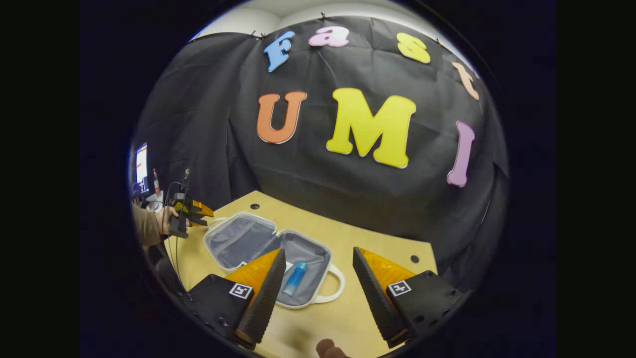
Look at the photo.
The camera depth at the spot at (344, 313) is 30.4 centimeters.
The z-distance from the camera to the spot at (291, 141) is 71.0 centimeters.
Measured from the camera, the spot at (423, 149) is 52.5 centimeters away.
Measured from the camera, the spot at (310, 133) is 66.5 centimeters away.
From the lens, the spot at (206, 285) is about 6.4 centimeters away.
